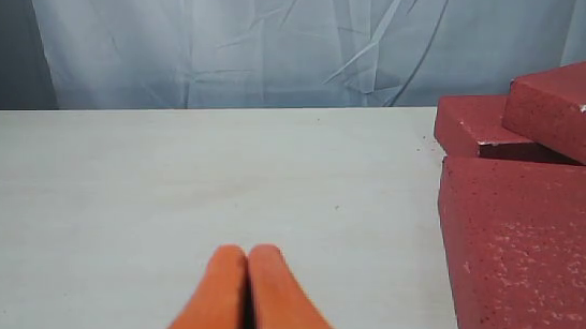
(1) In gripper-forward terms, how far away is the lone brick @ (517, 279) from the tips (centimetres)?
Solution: 17.6 centimetres
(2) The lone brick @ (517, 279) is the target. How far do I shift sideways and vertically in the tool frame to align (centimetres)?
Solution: Right 16.7 centimetres / down 11.9 centimetres
